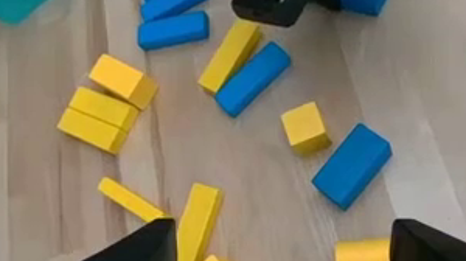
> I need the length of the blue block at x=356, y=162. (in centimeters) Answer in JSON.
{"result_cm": 5.9}
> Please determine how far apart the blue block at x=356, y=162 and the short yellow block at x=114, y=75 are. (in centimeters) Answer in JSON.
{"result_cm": 25.4}
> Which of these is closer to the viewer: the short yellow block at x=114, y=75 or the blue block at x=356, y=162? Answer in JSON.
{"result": "blue block"}
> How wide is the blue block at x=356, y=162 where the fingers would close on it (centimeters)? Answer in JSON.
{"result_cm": 3.5}
